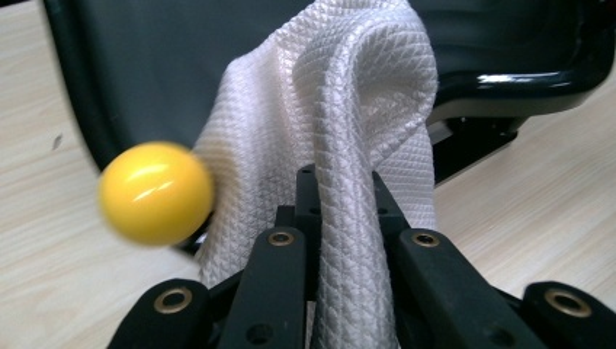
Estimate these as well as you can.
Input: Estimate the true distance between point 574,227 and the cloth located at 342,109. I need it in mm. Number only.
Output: 252
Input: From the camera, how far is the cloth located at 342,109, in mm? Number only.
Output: 83
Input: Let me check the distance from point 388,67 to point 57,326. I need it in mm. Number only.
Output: 244
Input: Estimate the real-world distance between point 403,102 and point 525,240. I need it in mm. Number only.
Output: 190
